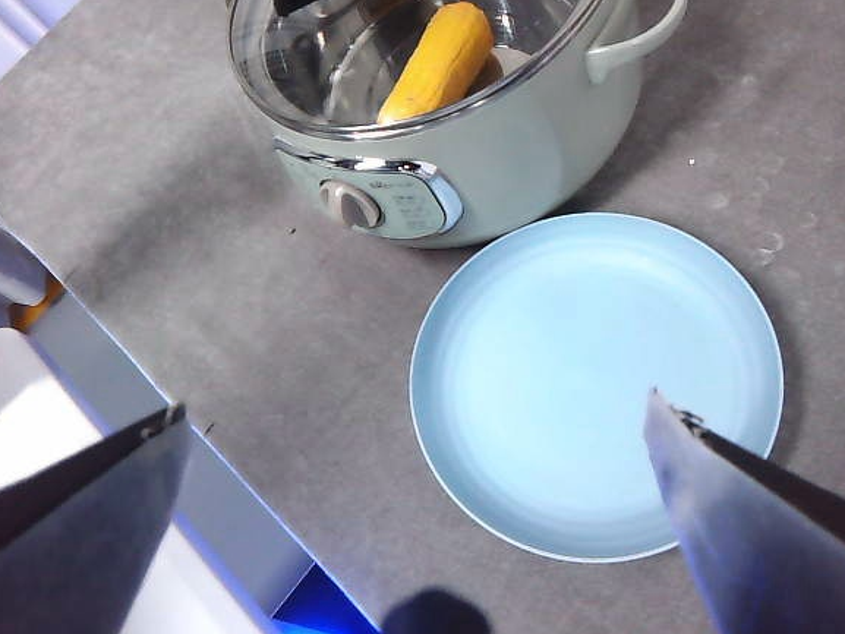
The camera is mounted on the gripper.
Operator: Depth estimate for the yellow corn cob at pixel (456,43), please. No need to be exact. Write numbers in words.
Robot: Four hundred thirteen millimetres.
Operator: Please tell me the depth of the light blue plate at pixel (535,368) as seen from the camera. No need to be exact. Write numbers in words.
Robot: Three hundred ninety-six millimetres.
